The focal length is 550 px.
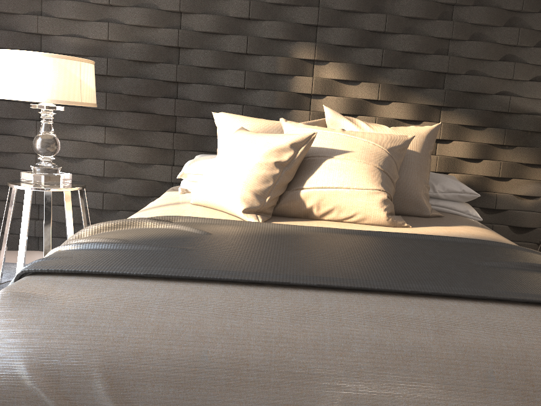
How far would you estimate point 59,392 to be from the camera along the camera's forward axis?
1213 millimetres

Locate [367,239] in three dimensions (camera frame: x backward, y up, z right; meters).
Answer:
(-1.91, -0.13, 0.34)

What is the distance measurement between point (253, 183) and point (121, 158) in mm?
1431

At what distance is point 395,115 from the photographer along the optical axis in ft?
10.7

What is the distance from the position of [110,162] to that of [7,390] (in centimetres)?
226

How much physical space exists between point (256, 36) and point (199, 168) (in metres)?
0.92

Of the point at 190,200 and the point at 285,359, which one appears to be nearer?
the point at 285,359

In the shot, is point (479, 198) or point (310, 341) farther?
point (479, 198)

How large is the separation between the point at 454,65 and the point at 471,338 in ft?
7.57

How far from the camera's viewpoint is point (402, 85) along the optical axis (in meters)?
3.23

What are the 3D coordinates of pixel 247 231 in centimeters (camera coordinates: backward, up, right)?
(-191, -10, -8)

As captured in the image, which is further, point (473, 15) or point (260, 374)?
point (473, 15)

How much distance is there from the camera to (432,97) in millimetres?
3221

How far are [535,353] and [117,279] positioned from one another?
1061 millimetres

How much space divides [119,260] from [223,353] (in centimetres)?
47

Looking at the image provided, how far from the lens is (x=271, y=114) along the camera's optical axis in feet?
10.8

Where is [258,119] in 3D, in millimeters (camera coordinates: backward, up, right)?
(-2767, 419, -60)

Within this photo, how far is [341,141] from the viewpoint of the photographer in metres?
2.39

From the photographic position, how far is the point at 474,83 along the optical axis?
3.19m

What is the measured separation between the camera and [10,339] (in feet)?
4.16

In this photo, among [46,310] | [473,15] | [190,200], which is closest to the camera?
[46,310]

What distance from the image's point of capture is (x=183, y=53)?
328 cm

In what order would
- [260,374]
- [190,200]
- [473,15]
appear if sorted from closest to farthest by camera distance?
[260,374] → [190,200] → [473,15]
